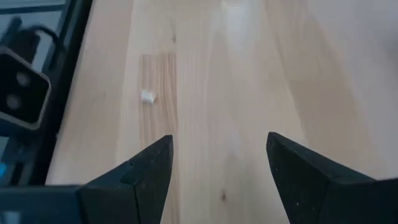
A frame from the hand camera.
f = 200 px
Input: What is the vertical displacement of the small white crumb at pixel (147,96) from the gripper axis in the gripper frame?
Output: Shift 0.008 m up to line up.
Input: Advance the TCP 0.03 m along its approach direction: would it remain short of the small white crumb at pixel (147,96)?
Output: Yes
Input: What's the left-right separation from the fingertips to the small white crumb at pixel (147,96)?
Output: Approximately 0.054 m to the left.
